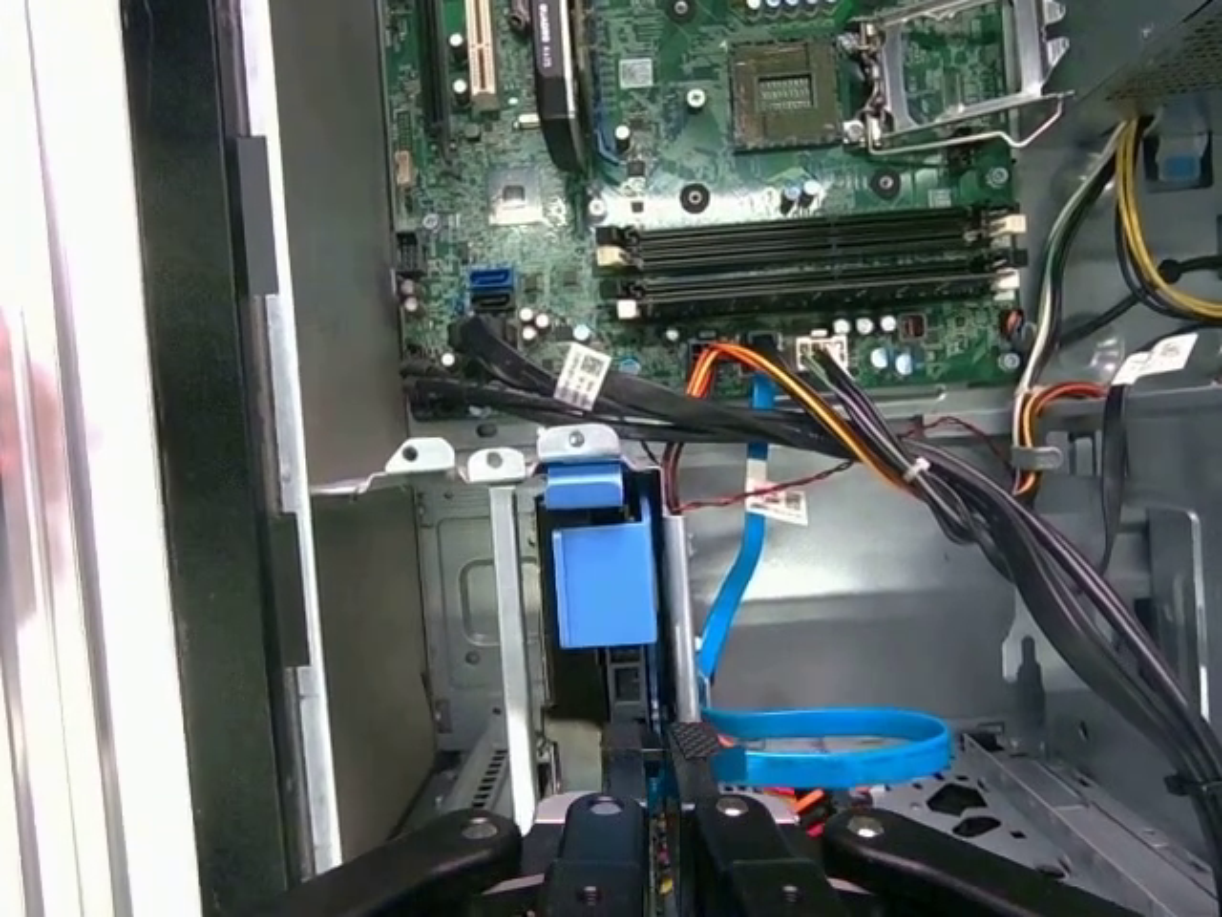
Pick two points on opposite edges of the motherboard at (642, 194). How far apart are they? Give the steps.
Physical size ≈ 24.4 cm
Edges: (394, 194), (1014, 194)
Size in pixels = 1014 - 394 = 620 px
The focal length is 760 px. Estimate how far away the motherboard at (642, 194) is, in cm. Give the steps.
Depth = focal length × physical size / size in pixels = 760 × 24.4 / 620 = 29.9 cm
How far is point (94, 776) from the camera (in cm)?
33.4
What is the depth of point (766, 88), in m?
0.29
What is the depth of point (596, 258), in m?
0.30
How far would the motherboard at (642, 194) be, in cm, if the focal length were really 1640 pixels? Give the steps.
Depth = focal length × physical size / size in pixels = 1640 × 24.4 / 620 = 64.5 cm
